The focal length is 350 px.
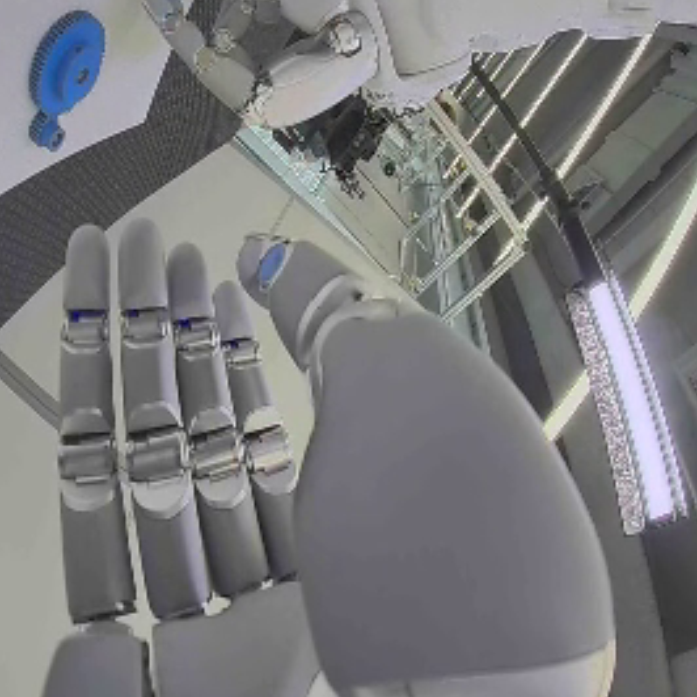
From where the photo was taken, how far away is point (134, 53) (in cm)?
23.2

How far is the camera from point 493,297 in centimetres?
235.6

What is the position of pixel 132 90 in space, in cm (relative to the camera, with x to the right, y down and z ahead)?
(-20.3, -20.1, 26.5)

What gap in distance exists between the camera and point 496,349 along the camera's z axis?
2.106 metres

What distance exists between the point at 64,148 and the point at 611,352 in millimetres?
763

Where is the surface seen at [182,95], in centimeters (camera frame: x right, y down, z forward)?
(-20.7, -25.9, 37.3)

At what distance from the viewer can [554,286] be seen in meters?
2.213

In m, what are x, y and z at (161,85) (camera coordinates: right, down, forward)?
(-0.199, -0.231, 0.310)

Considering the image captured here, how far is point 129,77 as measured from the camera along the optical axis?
247mm

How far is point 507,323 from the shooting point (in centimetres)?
220.8

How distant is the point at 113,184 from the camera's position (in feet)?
1.134

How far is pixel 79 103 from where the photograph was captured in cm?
20.4

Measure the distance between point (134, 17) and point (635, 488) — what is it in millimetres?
756

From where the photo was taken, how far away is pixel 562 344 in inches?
78.80
